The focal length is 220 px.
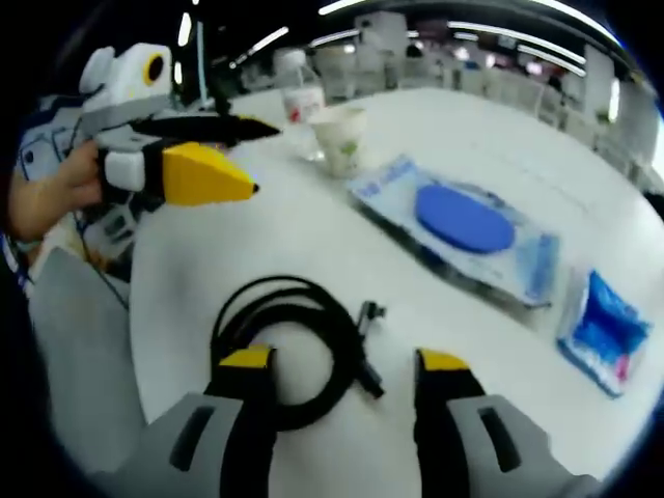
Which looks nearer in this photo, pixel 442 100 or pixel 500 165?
pixel 500 165

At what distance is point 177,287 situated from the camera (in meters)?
0.194

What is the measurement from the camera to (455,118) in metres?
0.401

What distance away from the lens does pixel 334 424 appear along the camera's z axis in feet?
0.341

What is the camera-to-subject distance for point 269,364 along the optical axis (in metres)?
0.090

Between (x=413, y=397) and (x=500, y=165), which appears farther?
(x=500, y=165)

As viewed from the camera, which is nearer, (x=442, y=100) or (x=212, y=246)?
(x=212, y=246)

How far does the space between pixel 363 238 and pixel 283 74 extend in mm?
257

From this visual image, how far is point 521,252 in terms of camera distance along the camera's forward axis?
14.6cm

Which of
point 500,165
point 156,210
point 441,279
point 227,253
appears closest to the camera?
point 441,279

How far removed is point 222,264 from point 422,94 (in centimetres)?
81.9

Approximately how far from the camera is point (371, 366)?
0.126 meters

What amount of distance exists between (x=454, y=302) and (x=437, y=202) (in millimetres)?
99

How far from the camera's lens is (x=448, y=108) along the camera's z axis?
467 mm

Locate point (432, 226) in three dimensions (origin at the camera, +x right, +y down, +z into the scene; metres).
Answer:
(0.076, -0.023, 0.176)

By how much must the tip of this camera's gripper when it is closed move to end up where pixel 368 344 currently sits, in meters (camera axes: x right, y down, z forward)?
(0.006, 0.005, 0.008)

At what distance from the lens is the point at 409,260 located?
173 mm

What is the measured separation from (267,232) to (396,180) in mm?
153

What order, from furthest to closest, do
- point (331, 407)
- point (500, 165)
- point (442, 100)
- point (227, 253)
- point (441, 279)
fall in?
1. point (442, 100)
2. point (500, 165)
3. point (227, 253)
4. point (441, 279)
5. point (331, 407)

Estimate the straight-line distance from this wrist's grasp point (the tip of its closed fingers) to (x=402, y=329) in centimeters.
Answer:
3.1

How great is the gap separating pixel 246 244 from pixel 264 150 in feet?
0.911

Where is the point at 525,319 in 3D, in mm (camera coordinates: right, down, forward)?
(140, 50, 120)

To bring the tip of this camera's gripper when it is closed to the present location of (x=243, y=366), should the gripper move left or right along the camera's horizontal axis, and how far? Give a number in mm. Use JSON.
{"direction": "left", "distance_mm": 57}

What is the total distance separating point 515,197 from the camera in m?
0.204

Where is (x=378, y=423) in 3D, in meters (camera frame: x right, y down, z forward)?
(0.021, 0.101, 0.101)

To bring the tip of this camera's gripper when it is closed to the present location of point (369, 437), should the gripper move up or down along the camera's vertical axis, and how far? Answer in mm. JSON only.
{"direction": "down", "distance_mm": 53}

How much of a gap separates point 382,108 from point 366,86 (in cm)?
262.3
